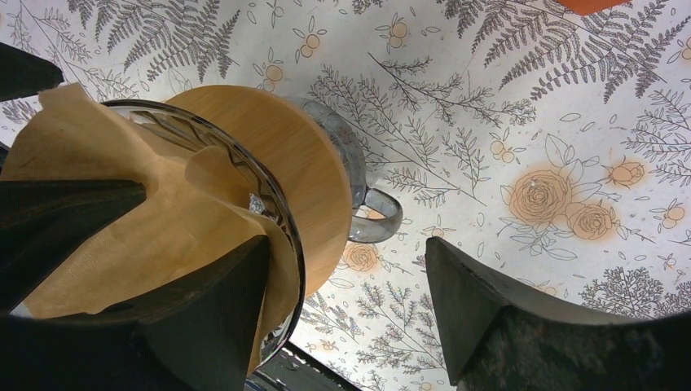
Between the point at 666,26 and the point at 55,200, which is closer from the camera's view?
the point at 55,200

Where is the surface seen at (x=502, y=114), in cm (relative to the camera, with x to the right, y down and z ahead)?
(10.5, -5.8, 24.1)

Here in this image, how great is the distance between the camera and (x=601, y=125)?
23.2 cm

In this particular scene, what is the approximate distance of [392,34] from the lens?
23.9cm

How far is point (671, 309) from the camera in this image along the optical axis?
0.259 metres

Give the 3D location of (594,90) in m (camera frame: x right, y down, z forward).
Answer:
(0.160, -0.071, 0.227)

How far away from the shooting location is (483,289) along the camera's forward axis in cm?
8.7

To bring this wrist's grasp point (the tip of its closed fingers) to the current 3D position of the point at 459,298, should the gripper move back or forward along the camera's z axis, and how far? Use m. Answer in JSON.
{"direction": "back", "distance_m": 0.045}

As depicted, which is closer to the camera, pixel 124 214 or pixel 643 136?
pixel 124 214

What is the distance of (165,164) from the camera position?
0.465 ft

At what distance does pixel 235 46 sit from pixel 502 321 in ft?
0.848

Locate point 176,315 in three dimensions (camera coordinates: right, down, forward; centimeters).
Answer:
(-3.5, 2.3, 7.0)

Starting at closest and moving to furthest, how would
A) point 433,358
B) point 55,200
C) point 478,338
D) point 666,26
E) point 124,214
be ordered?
1. point 478,338
2. point 55,200
3. point 124,214
4. point 666,26
5. point 433,358

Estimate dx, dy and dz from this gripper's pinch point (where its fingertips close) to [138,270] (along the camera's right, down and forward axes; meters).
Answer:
(-0.090, 0.013, 0.002)

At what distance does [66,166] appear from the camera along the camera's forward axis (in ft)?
0.388

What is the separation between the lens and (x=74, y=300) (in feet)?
0.463

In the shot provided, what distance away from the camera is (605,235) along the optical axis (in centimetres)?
25.2

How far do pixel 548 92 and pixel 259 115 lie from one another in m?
0.191

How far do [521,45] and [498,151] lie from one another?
7.0cm

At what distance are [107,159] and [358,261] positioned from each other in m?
0.202

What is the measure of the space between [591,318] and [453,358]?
0.056 metres

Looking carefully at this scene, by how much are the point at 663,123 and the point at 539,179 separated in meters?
0.080

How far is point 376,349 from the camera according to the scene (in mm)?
314

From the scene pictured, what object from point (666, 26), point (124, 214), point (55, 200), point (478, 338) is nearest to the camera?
point (478, 338)

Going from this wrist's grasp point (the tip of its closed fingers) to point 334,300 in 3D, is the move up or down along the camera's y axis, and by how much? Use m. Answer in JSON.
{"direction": "down", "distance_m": 0.070}

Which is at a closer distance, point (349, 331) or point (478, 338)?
point (478, 338)

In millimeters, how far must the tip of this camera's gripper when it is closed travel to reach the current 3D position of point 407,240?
139
